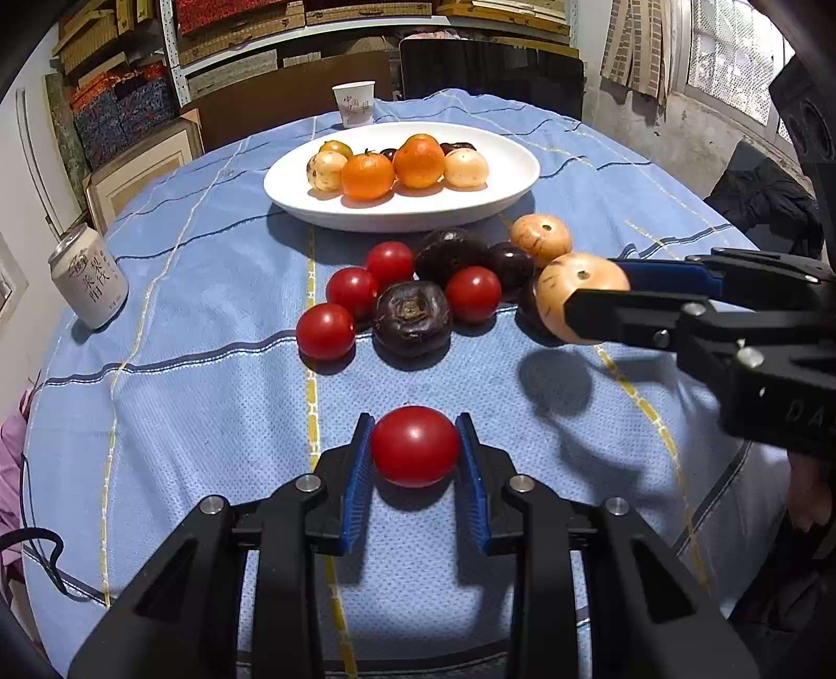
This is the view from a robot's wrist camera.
With focus locked on the paper cup seen at (355, 97), does the red tomato seen at (413, 442) sit in front of the focus or behind the focus?
1) behind the focus
2) in front of the focus
Answer: 2
If this image were a map with north pointing down, which of the paper cup seen at (355, 97) or the red tomato seen at (413, 442) would lie further north?
1) the red tomato
2) the paper cup
Answer: 1
